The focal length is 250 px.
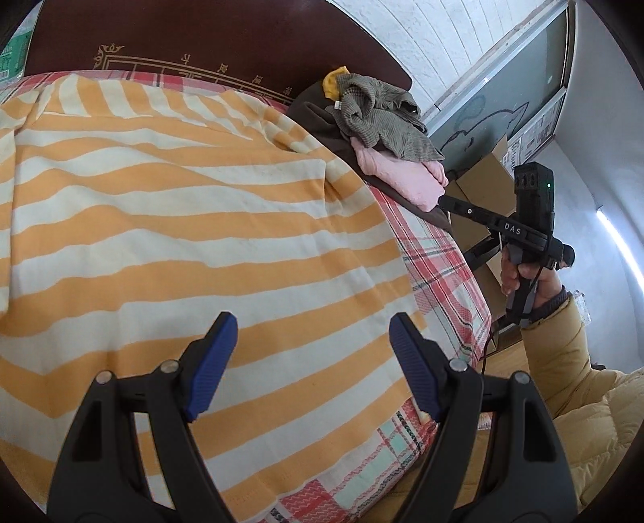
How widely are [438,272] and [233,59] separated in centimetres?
53.6

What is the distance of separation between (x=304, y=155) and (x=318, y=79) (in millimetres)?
287

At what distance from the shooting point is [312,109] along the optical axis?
347 millimetres

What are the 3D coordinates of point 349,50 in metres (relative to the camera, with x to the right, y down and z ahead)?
(0.076, -0.418, 0.377)

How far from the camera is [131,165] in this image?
0.482 feet

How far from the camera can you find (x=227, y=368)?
0.132 metres

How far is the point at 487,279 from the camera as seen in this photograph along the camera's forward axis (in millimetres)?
1039

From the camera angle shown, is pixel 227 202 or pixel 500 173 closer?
pixel 227 202

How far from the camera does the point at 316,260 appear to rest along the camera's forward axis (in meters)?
0.237

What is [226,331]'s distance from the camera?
102 millimetres

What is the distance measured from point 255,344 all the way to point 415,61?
0.731 m

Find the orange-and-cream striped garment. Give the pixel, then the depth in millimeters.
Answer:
(181, 225), 162 millimeters

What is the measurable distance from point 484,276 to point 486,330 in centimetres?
78.8

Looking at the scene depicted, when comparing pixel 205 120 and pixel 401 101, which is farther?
pixel 401 101

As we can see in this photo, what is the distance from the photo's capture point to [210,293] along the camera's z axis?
151mm

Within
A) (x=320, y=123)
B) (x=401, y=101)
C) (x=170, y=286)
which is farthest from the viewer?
(x=401, y=101)

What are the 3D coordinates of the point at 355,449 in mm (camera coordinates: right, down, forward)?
(34, 149, 146)

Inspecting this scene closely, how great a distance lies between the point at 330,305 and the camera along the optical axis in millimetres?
216
